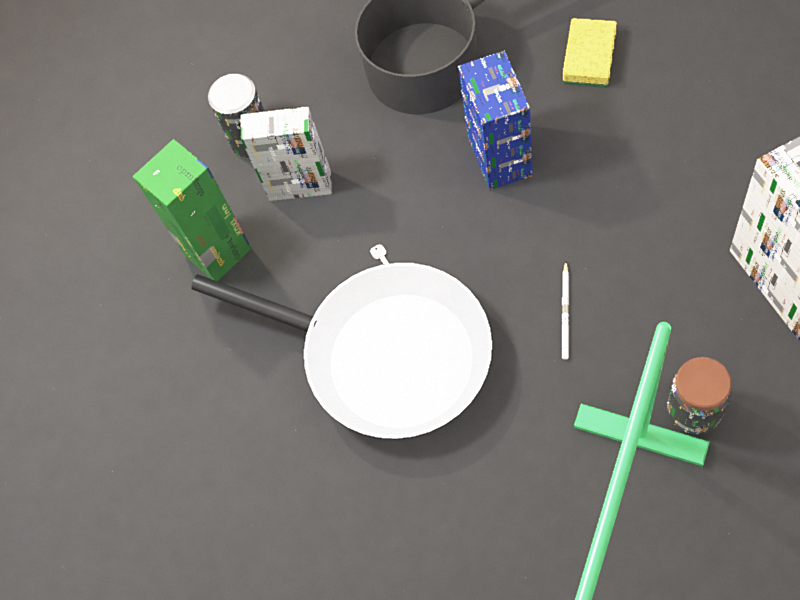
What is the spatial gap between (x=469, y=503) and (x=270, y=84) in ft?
2.33

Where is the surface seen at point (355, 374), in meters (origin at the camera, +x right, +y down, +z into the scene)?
(-0.058, 0.097, 1.442)

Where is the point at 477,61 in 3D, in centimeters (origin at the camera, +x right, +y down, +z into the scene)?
(10.0, -30.8, 142.9)

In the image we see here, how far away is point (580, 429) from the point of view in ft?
4.51

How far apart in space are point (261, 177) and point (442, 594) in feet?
1.99

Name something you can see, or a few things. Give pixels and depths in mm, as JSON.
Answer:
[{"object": "can", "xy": [233, 105], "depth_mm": 1504}, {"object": "pencil", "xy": [565, 312], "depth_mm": 1437}]

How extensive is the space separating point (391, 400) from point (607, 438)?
0.905 feet

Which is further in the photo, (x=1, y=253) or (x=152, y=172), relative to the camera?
(x=1, y=253)

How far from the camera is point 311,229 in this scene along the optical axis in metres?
1.55

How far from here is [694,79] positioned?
1571 mm

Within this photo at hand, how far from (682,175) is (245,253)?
61.1 centimetres

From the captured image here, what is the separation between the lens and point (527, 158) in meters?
1.49

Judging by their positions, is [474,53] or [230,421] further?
[474,53]

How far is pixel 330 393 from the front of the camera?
4.654 feet

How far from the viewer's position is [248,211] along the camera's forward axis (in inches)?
61.94

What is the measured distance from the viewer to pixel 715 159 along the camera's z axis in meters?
1.51

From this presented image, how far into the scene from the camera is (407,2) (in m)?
1.63

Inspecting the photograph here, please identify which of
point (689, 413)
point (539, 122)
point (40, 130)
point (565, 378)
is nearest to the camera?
point (689, 413)
